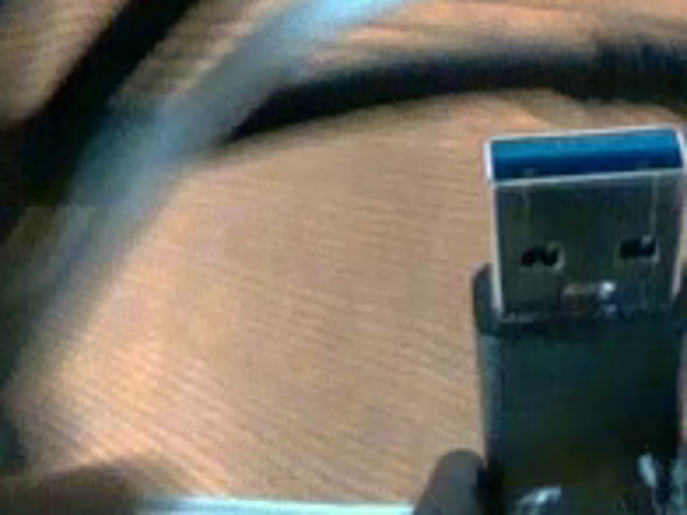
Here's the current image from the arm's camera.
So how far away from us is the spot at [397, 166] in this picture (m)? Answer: It's 0.412 m away.
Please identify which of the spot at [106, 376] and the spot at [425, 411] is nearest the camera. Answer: The spot at [425, 411], by the look of it.
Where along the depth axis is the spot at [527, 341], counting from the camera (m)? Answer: It's 0.101 m away.
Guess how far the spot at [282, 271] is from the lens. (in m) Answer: Estimated at 0.464 m.
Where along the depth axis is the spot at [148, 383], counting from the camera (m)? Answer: The spot at [148, 383] sits about 0.541 m away.
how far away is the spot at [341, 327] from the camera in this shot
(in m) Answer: Somewhere near 0.427 m.
